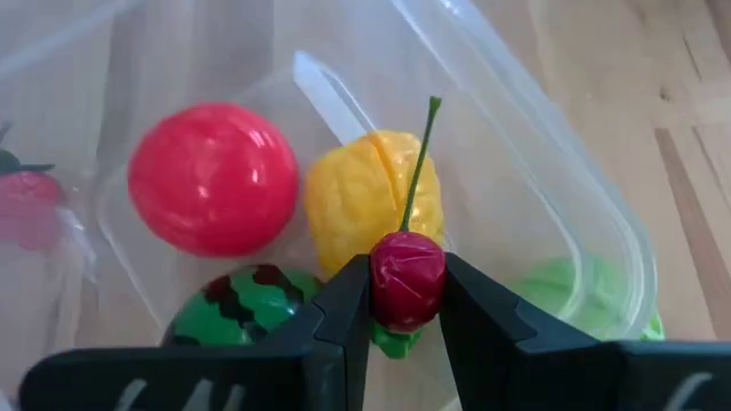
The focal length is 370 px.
Input: What is the true 3D distance from the spot at pixel (178, 182) to the spot at pixel (626, 115) (cm)? Format: JSON
Output: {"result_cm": 19.6}
Input: How long would a straight line from the spot at pixel (575, 152) to the spot at pixel (182, 249) be (cm)? Format: JSON
Output: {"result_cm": 17.2}
Input: The spot at pixel (353, 332) is it farther from camera than the spot at pixel (626, 115)? Format: JSON
Output: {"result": false}
Input: How far away from the viewer does the spot at pixel (178, 182) sit (cm)? Format: JSON
Output: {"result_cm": 12.5}
Input: Depth to the spot at pixel (489, 355), please. Measure in cm. Format: JSON
Output: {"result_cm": 6.7}
